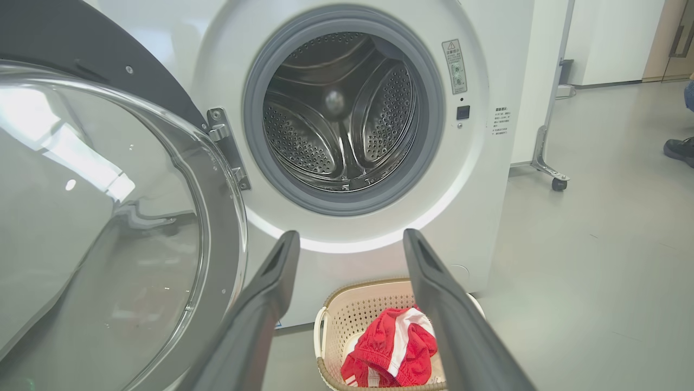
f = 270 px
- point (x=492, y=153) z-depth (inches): 18.7
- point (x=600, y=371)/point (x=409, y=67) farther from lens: point (x=600, y=371)
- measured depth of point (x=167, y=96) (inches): 11.9
